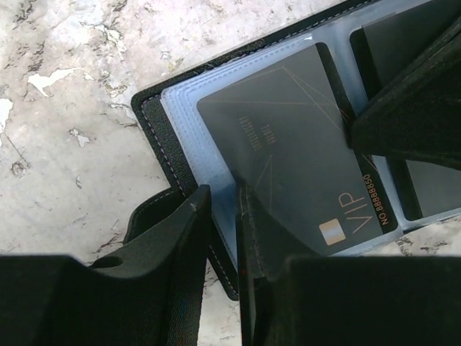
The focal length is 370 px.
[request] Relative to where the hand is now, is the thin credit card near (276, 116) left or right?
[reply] Should be right.
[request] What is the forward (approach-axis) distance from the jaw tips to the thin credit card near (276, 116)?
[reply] It's 0.7 inches.
